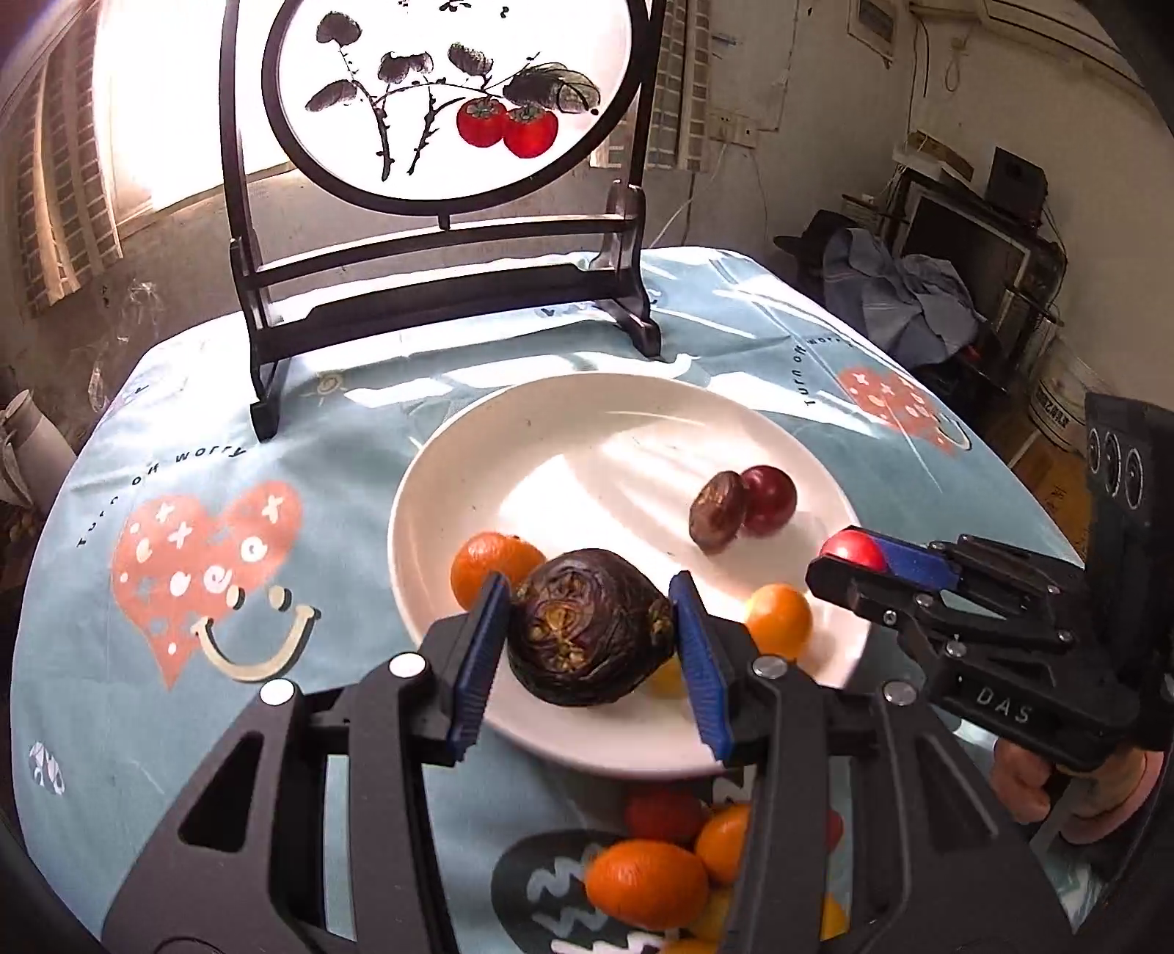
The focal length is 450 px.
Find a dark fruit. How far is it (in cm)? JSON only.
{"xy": [719, 508], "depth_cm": 22.4}
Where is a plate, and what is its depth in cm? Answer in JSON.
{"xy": [588, 459], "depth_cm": 28.7}
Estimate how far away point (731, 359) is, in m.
0.394
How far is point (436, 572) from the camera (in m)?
0.203
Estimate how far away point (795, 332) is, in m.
0.440
